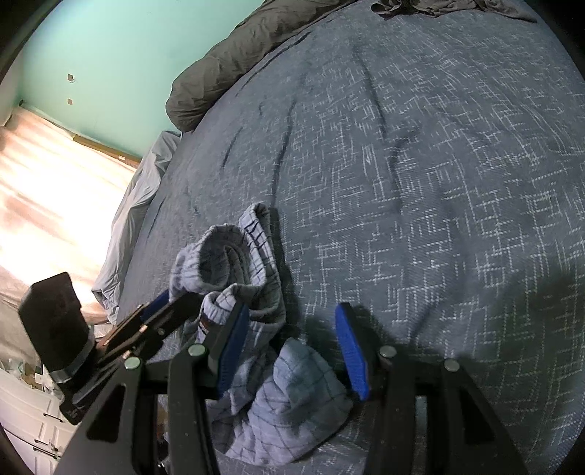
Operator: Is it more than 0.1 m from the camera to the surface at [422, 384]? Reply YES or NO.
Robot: NO
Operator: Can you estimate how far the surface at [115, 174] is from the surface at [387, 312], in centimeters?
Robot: 210.6 cm
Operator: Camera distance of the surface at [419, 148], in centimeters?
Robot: 11.5 cm
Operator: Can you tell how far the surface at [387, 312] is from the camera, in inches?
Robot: 4.1 in
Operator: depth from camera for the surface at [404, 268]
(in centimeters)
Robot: 10.6 cm
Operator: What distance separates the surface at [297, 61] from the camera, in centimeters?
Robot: 35.2 cm
